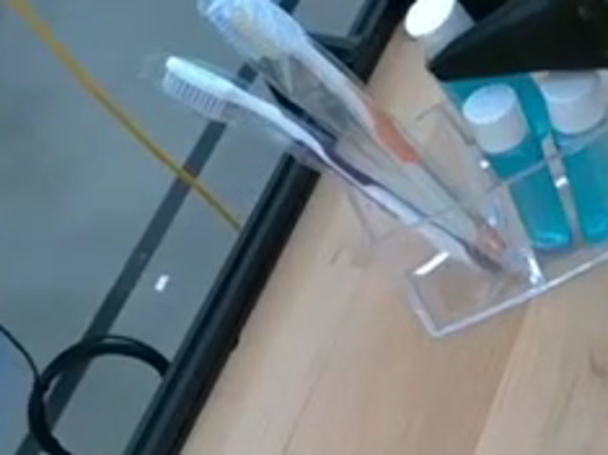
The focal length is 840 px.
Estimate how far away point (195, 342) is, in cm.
47.4
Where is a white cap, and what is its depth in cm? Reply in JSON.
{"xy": [492, 109], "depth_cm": 35.0}
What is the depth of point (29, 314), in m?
2.125
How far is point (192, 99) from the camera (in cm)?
36.0
